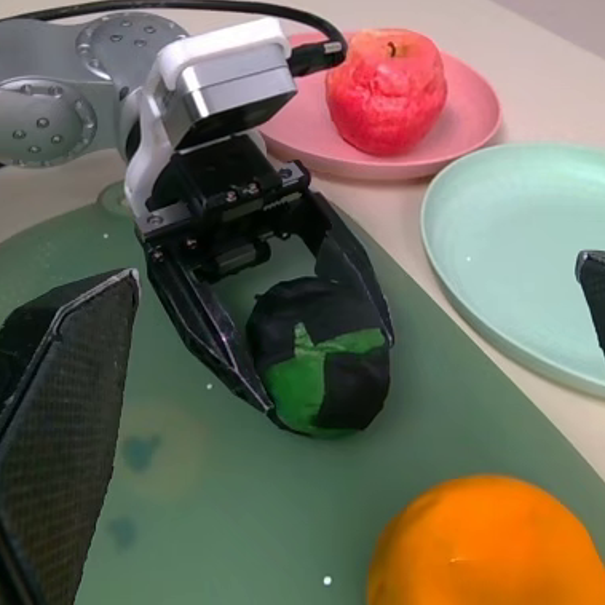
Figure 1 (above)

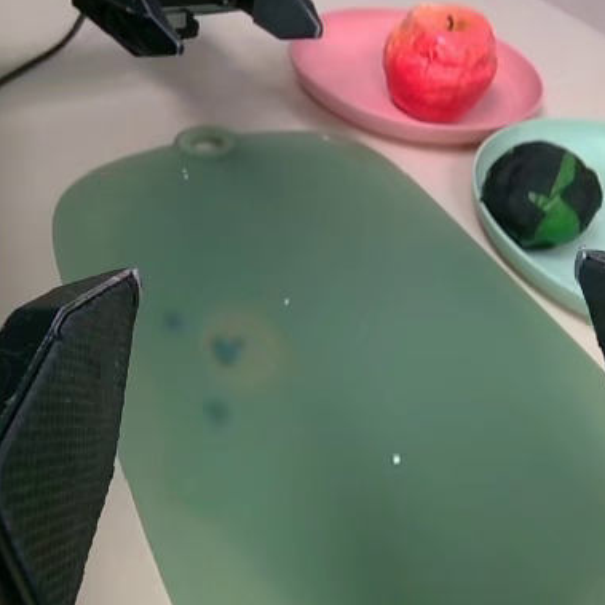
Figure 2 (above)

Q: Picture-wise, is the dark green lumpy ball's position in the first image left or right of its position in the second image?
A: left
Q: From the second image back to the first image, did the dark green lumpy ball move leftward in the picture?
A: yes
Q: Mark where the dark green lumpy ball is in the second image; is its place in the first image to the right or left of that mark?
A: left
